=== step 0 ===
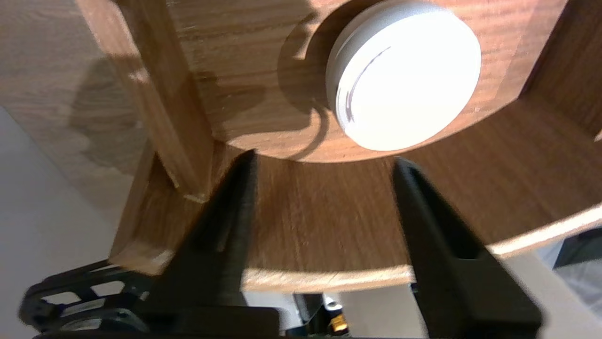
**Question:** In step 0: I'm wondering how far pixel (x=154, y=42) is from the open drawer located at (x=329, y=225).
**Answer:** About 15.4cm.

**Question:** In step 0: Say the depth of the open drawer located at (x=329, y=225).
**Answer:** The open drawer located at (x=329, y=225) sits about 21.9cm away.

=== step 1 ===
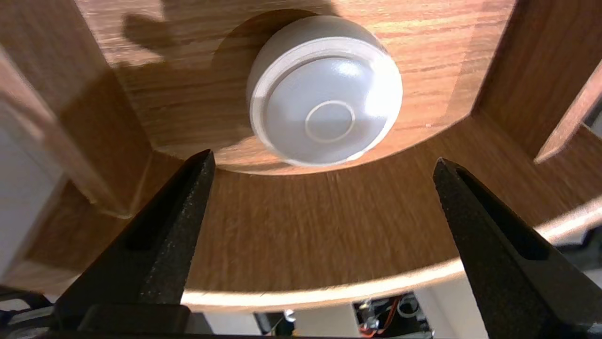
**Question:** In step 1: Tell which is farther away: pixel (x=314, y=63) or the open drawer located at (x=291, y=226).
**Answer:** The farther one is the open drawer located at (x=291, y=226).

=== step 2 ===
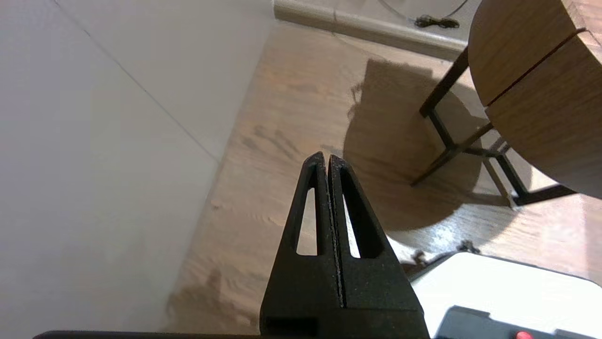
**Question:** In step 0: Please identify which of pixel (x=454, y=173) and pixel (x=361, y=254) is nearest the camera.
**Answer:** I'd say pixel (x=361, y=254).

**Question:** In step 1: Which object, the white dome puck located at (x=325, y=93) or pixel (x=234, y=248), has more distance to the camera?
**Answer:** Probably pixel (x=234, y=248).

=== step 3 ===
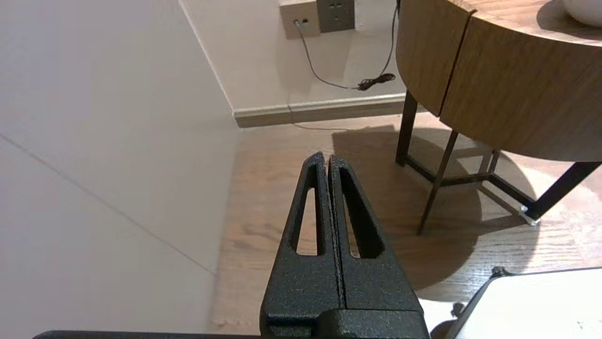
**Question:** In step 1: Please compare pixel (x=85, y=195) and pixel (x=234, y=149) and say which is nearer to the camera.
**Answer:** pixel (x=85, y=195)

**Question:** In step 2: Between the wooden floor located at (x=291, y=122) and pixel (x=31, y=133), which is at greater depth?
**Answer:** I'd go with the wooden floor located at (x=291, y=122).

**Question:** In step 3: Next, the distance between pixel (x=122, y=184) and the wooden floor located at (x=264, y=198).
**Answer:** Just about 49.4cm.

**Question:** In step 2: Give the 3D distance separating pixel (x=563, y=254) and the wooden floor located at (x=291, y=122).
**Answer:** Approximately 83.4cm.

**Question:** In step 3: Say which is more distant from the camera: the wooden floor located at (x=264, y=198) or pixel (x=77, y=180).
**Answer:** The wooden floor located at (x=264, y=198) is further.

